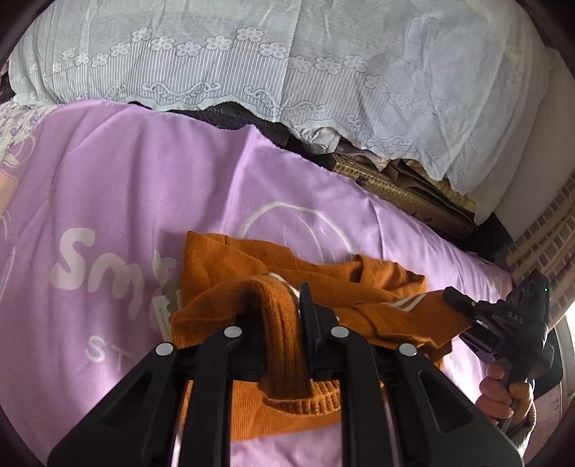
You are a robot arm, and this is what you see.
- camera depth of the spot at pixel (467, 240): 695 mm
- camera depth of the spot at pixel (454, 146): 390 mm
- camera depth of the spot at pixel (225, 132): 351 mm
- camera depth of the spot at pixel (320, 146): 471 mm
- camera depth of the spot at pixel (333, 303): 220 mm
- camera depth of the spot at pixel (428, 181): 527 mm
